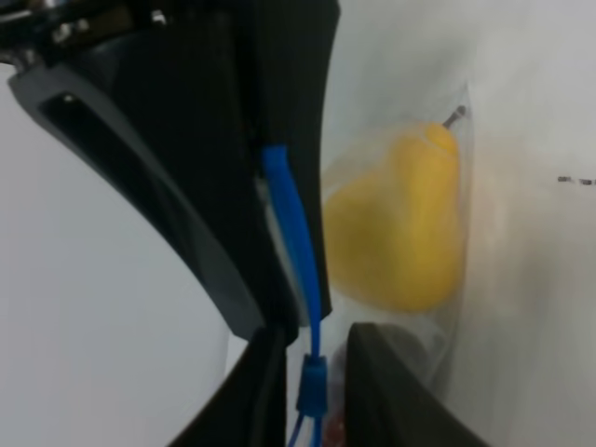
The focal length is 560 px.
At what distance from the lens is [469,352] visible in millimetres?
246

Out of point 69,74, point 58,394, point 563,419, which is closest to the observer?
point 69,74

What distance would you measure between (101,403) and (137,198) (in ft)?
1.275

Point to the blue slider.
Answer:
(312, 382)

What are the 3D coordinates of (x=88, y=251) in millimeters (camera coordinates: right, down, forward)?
(-176, 20, 465)

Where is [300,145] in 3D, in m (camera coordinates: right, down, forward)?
(-0.001, -0.015, 0.106)

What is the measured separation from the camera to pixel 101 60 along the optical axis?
0.083 meters

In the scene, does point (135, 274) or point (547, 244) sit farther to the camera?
point (135, 274)

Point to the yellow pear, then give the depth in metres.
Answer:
(400,234), 0.216 metres

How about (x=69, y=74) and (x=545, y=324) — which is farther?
(x=545, y=324)

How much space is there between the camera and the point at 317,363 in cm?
11.8

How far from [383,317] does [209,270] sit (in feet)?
0.598

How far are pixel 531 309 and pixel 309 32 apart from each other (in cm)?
16.4

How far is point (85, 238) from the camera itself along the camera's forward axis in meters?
0.466

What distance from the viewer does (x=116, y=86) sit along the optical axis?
8.4 cm

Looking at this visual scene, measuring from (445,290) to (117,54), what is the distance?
7.05 inches

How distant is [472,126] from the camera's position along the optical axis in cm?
24.7

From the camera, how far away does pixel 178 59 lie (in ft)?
0.290

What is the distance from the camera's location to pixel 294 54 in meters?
0.099
